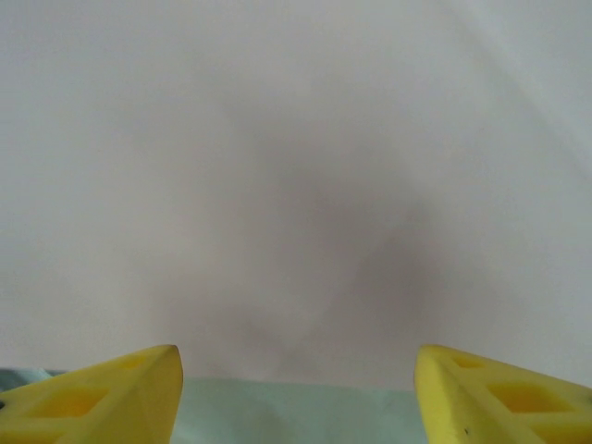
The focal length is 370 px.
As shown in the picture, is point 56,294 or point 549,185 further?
point 56,294

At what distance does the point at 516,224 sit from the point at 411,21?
2.65 inches

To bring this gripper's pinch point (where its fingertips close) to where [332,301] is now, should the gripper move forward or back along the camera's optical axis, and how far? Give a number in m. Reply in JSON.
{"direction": "forward", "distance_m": 0.029}

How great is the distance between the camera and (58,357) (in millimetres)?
135

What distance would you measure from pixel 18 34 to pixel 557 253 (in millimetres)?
177

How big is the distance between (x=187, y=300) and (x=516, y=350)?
0.372 feet

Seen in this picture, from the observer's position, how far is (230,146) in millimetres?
111

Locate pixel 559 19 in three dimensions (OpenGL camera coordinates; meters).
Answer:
(0.070, 0.055, -0.096)

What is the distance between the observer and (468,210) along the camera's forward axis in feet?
0.365

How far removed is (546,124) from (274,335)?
106mm

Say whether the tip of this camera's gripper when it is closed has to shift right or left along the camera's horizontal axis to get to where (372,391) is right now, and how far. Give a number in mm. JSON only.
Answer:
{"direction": "right", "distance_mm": 27}

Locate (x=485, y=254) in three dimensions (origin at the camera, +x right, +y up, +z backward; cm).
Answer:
(6.0, -0.9, -11.4)

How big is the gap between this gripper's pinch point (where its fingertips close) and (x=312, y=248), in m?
0.038

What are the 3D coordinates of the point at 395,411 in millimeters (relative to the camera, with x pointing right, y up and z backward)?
(36, -67, -131)

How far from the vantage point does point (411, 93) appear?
0.341ft

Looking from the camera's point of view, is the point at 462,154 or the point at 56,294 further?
the point at 56,294

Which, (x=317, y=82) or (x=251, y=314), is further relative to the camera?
(x=251, y=314)

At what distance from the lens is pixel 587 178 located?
0.347 feet

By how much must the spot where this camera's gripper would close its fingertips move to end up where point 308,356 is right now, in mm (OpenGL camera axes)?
(4, -11, -35)

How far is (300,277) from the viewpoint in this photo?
121mm

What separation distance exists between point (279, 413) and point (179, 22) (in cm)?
13.5

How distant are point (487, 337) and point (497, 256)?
2.9cm

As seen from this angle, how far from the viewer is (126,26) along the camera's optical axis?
4.13 inches

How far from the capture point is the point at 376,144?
10.8 centimetres

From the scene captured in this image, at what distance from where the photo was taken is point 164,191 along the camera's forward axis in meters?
0.116
